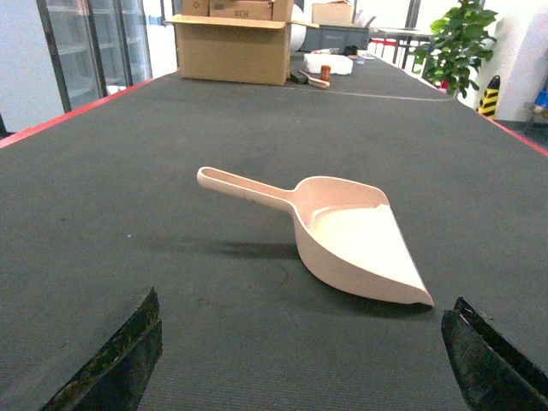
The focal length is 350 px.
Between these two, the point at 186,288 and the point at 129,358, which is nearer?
the point at 129,358

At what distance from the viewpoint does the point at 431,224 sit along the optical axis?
0.532 meters

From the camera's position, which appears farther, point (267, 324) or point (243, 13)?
point (243, 13)

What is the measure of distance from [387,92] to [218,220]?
4.137 feet

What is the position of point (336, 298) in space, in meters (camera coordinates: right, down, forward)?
(0.058, 0.095, 0.378)

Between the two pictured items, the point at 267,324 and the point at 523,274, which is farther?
the point at 523,274

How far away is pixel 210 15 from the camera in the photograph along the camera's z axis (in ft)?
4.713

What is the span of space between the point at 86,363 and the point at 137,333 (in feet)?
0.058

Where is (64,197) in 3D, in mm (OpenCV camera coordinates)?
(-349, -24, 543)

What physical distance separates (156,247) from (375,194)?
34.7 cm

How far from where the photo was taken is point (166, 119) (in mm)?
978

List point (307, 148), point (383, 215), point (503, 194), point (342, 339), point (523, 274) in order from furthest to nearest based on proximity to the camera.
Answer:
point (307, 148) → point (503, 194) → point (383, 215) → point (523, 274) → point (342, 339)

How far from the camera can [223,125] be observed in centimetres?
94.8

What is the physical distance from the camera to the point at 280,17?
1404 millimetres

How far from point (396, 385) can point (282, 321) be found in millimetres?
119

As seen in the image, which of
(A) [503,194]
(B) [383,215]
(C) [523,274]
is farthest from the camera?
(A) [503,194]

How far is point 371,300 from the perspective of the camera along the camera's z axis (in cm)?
38.0

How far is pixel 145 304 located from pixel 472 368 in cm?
8.8

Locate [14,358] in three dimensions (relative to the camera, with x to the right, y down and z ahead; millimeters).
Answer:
(-233, 127, 294)

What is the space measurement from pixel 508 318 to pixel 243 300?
0.284 metres

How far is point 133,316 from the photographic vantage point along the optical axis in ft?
0.279

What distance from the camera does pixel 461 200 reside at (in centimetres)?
61.2

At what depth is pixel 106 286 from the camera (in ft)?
1.231
